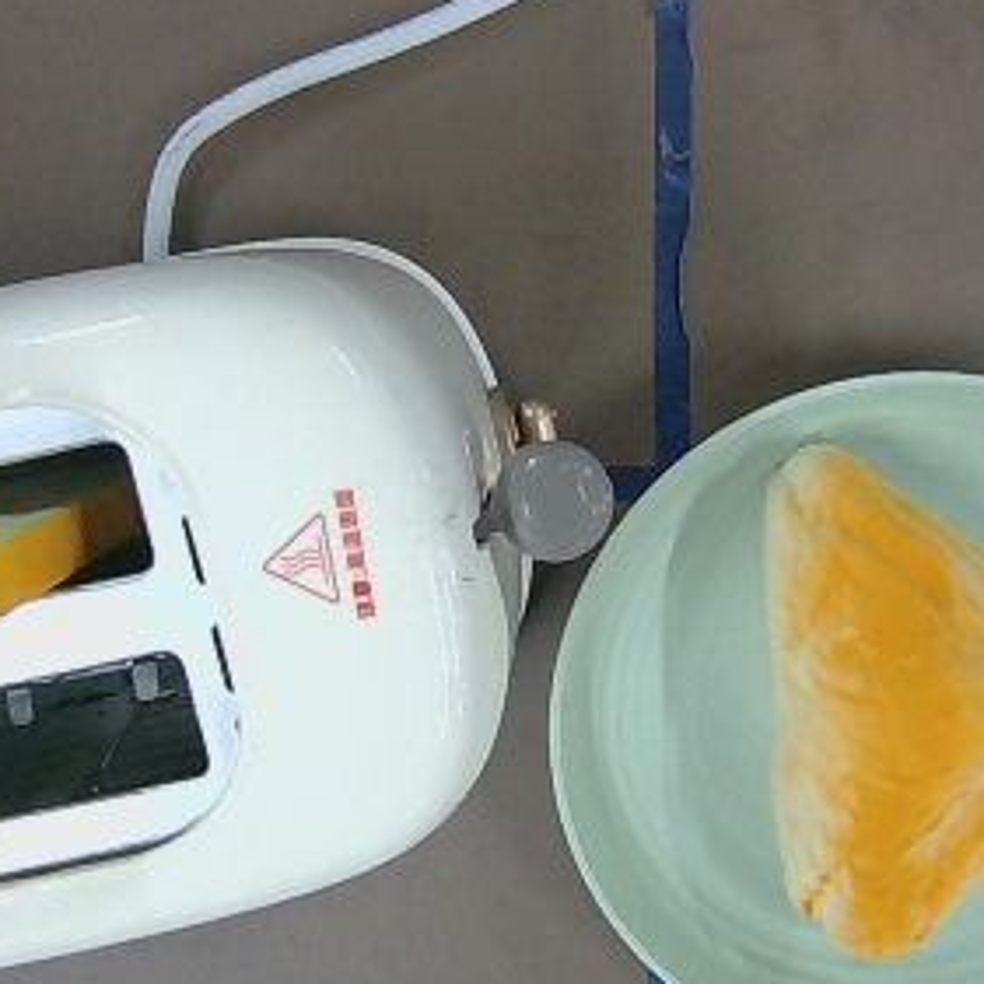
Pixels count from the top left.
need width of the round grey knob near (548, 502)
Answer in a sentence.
The estimated width of the round grey knob near (548, 502) is 2.3 cm.
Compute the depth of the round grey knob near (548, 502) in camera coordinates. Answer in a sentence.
The round grey knob near (548, 502) has a depth from the camera of 31.8 cm.
